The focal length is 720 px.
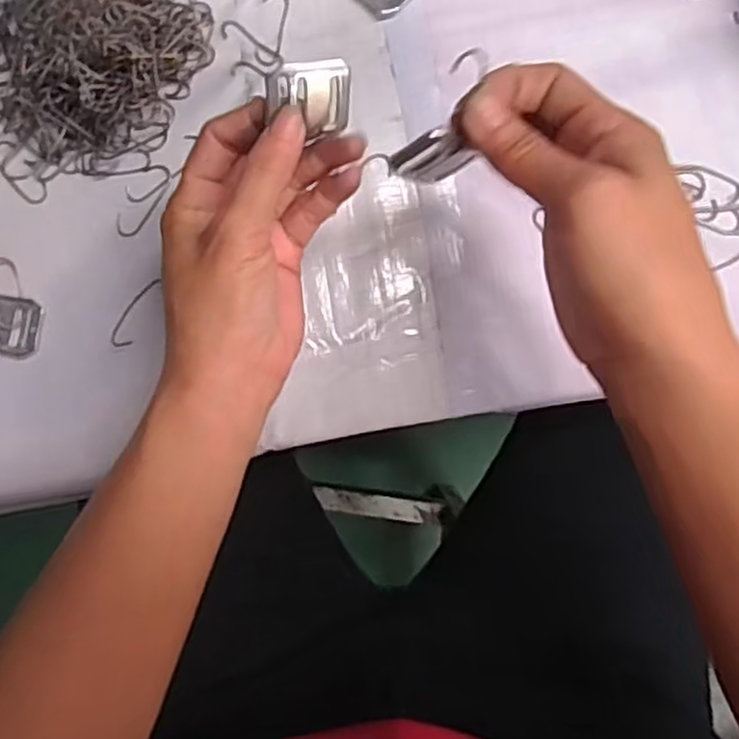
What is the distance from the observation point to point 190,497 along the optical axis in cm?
28.1

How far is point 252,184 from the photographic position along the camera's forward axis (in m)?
0.26

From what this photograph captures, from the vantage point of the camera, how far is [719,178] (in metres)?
0.39

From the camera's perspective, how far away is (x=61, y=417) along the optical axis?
364mm

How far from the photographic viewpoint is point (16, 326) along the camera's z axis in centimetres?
36.0

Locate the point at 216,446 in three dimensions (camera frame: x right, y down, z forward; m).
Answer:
(-0.059, 0.027, 0.281)

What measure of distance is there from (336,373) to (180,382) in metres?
0.12

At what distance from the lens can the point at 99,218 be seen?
36.4cm

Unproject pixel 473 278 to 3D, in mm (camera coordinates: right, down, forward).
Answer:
(53, -49, 378)

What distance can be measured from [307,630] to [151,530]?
9.23 inches

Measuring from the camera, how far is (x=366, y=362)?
37.6 centimetres

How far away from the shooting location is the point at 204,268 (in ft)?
0.87

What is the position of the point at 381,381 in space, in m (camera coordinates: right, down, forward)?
(0.005, 0.003, 0.377)

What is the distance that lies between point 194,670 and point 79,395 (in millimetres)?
183

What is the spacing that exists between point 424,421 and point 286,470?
153mm

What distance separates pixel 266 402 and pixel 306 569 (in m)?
0.23

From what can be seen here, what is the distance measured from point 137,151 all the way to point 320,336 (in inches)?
5.50

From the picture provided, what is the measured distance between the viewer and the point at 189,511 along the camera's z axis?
0.28 metres
